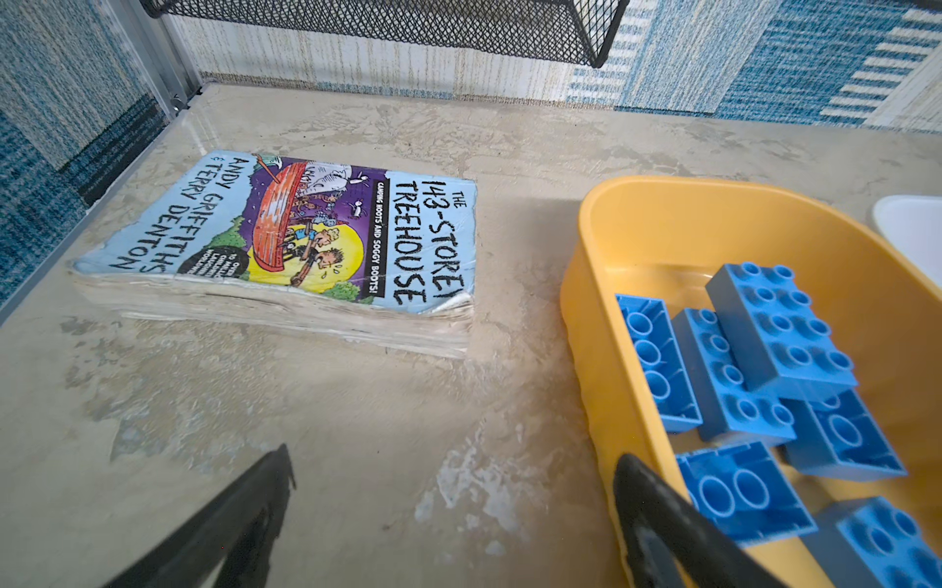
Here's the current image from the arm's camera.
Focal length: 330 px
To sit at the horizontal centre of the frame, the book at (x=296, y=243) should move right.
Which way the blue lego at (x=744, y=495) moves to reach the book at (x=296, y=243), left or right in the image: left.
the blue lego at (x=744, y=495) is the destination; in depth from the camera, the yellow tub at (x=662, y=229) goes closer
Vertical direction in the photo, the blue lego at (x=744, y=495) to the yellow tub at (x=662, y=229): up.
